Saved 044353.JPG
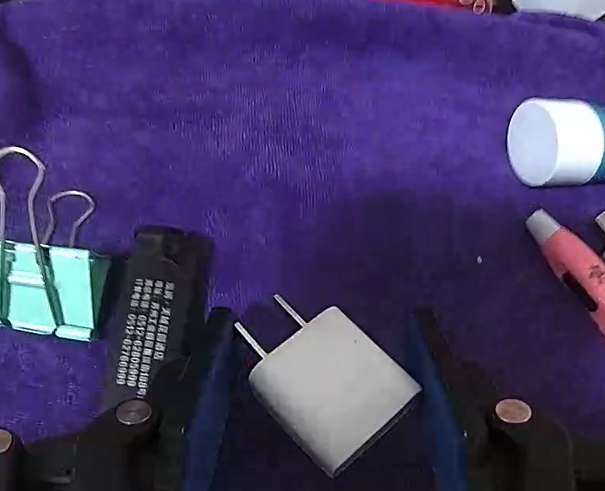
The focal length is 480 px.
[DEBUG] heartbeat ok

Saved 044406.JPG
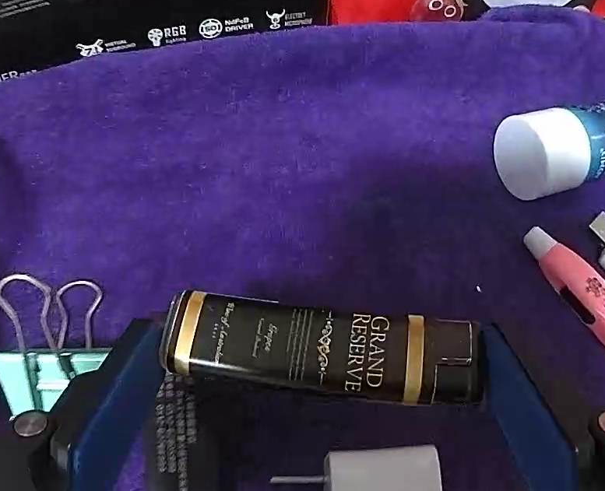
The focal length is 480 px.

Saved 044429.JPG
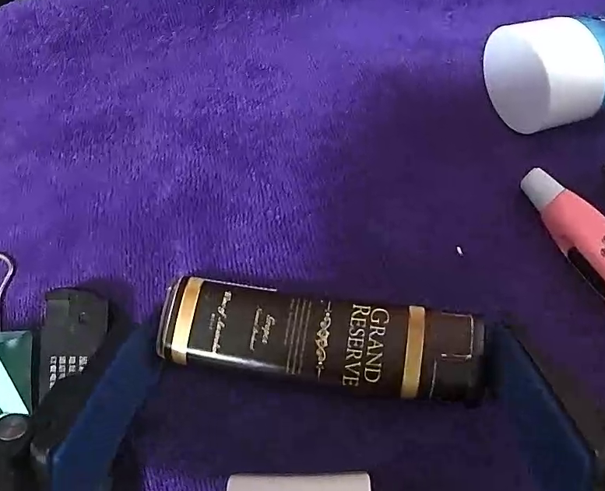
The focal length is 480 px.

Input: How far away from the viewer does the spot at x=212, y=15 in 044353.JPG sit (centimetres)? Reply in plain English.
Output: About 18.1 cm from the camera.
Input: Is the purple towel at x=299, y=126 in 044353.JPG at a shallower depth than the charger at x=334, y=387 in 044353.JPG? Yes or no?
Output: no
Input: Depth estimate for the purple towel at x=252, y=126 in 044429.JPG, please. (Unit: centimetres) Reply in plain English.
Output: Approximately 14.8 cm.
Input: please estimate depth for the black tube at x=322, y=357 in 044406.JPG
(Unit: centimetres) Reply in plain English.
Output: Maybe 10.9 cm.
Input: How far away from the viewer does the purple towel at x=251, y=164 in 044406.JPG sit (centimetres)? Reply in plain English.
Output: The purple towel at x=251, y=164 in 044406.JPG sits about 19.1 cm away.
